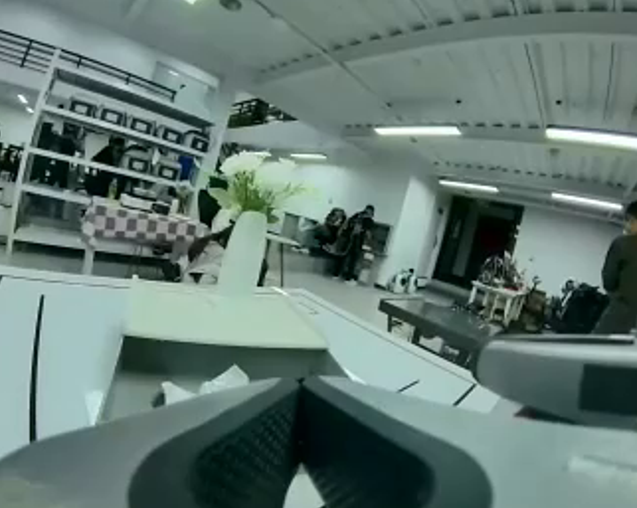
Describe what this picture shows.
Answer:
A gripper's dark-padded fingers point at a white surface with a vase of pale flowers, in a large bright room with shelves, tables and a few people in the background.
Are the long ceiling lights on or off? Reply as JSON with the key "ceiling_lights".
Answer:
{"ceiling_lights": "on"}
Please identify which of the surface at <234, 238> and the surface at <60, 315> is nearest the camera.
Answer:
the surface at <60, 315>
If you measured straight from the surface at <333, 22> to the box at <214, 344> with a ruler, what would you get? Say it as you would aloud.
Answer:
one hundred eight inches
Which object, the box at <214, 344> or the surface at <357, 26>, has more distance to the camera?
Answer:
the surface at <357, 26>
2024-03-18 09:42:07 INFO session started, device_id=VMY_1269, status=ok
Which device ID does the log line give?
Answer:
The device ID in the log line is VMY_1269.
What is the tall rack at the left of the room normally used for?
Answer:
It is used for storing and organising things on its shelves.
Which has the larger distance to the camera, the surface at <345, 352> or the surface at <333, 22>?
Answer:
the surface at <333, 22>
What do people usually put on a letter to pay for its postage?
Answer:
A stamp
